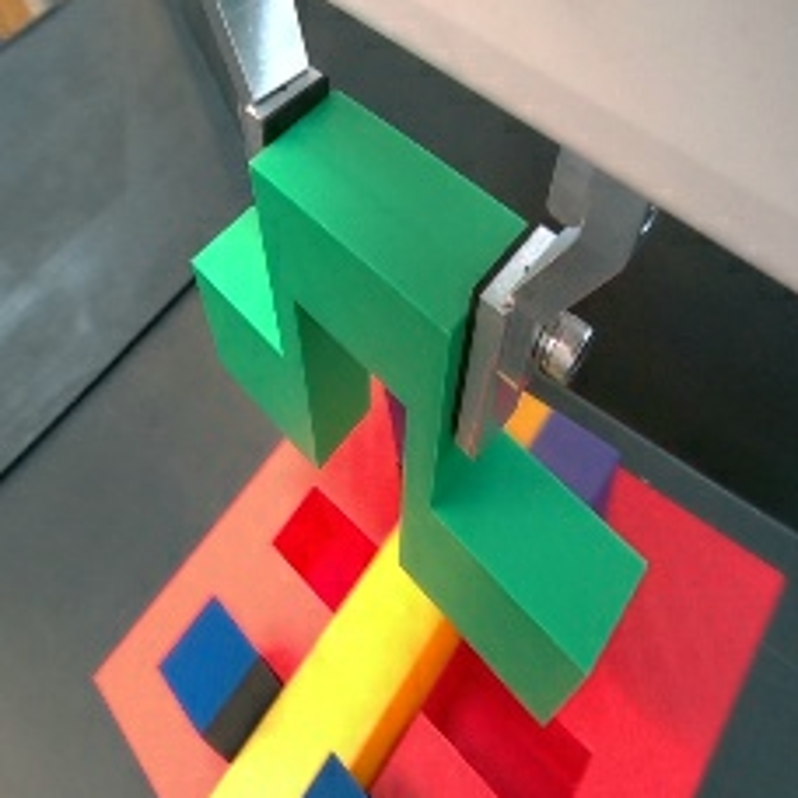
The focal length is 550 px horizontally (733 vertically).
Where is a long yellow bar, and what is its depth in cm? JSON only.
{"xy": [379, 659], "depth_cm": 22.2}
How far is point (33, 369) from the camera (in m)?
0.442
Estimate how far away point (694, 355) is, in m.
0.282
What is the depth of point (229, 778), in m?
0.211
